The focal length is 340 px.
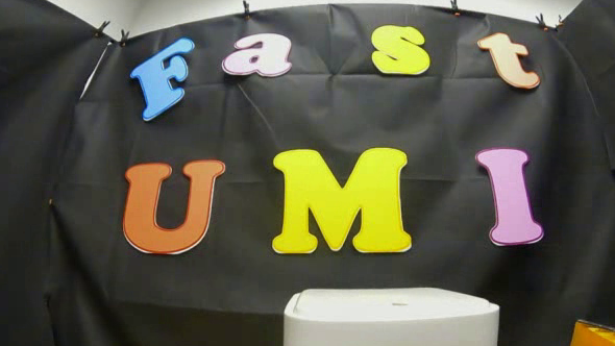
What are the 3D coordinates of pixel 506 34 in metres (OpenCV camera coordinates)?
(0.675, -0.594, 0.927)

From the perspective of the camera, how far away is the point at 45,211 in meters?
0.800

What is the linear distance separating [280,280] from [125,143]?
2.160ft

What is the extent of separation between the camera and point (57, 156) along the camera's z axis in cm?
88.7

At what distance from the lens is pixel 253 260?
29.66 inches

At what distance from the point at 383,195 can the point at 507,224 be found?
1.076ft

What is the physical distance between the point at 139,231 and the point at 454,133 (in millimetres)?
897

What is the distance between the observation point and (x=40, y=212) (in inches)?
30.72

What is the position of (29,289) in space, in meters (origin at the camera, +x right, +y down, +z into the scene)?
(-0.815, 0.324, 0.661)

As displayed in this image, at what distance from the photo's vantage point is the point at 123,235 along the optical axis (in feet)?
2.607

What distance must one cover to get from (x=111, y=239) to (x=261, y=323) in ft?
1.616

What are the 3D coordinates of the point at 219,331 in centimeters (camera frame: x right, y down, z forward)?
(-21.3, 41.9, 68.4)

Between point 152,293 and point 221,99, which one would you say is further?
point 221,99

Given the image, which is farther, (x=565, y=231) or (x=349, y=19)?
(x=349, y=19)

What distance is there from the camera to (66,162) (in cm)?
89.7

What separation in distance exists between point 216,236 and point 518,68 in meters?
1.069

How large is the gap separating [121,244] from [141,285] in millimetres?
141

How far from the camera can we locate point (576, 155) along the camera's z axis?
70.1 cm

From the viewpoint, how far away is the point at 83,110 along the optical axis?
975 mm

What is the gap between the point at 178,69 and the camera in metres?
1.006

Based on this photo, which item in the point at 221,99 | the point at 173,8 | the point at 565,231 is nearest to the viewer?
the point at 565,231

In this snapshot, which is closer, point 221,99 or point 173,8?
point 221,99

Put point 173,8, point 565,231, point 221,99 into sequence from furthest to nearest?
point 173,8 → point 221,99 → point 565,231
